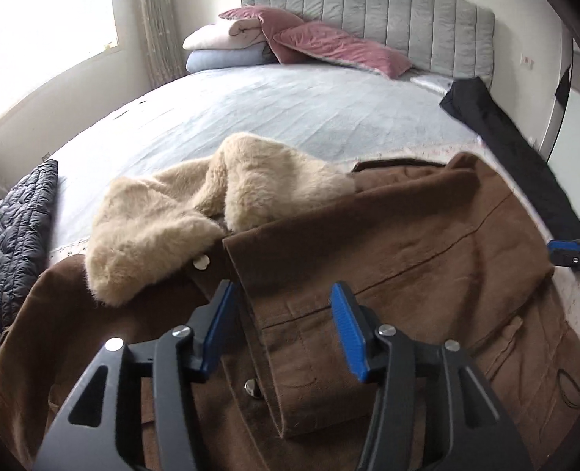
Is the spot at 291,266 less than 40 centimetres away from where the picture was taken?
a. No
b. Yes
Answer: b
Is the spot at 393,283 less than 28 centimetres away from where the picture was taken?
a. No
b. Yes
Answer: b
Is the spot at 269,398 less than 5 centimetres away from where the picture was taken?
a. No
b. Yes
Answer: a
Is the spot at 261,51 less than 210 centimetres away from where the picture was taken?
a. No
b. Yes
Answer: b
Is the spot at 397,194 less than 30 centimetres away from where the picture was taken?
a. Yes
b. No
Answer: a
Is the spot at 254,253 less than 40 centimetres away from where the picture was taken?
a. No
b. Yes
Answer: b
